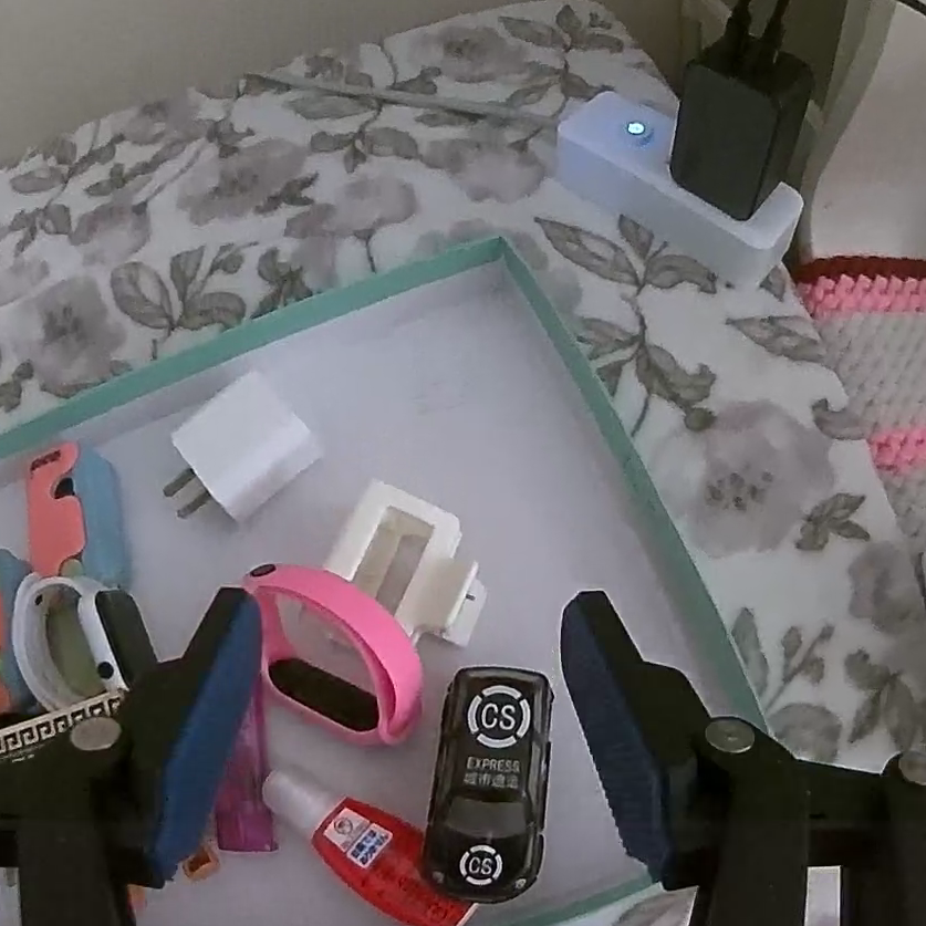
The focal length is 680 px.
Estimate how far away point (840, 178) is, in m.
0.245
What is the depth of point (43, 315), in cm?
31.9
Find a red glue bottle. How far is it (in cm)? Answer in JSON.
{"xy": [383, 851], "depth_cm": 17.1}
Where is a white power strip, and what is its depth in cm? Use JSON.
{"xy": [670, 187], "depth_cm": 26.5}
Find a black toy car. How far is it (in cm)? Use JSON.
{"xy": [493, 784], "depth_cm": 16.2}
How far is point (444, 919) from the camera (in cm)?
15.7
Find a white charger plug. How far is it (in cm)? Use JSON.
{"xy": [250, 464], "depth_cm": 23.4}
